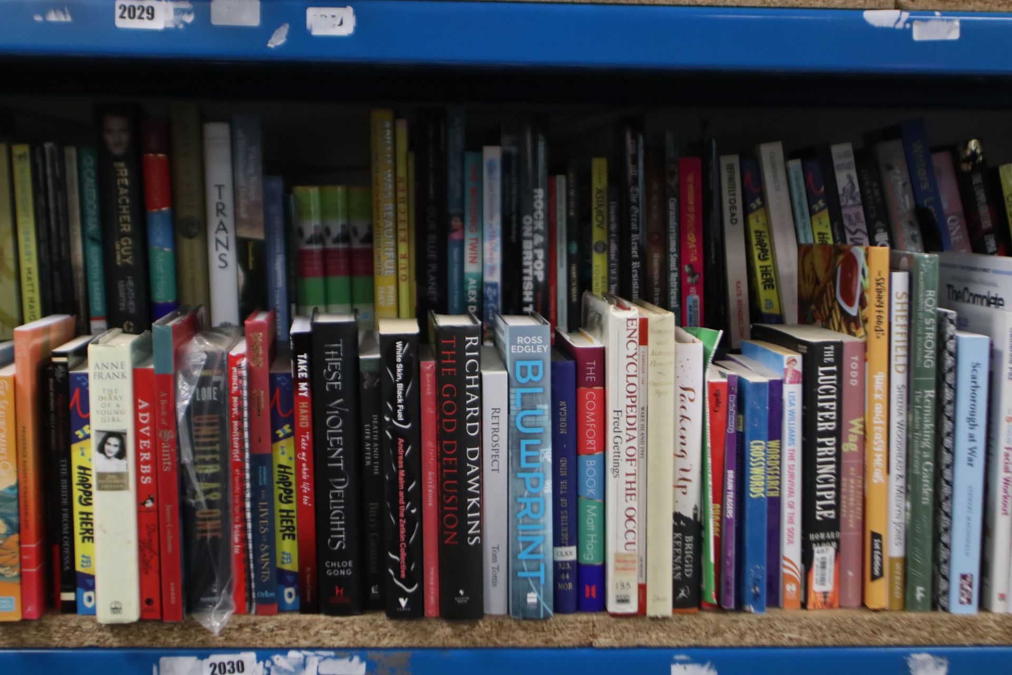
1. the yellow book spine at (876,431) broader than 0.03 metres
no
2. What would you say the width of the book spine at (898,439) is?
~0.012 metres
3. Along the viewing direction, how far away is the red book spine at (239,479)?
~0.828 metres
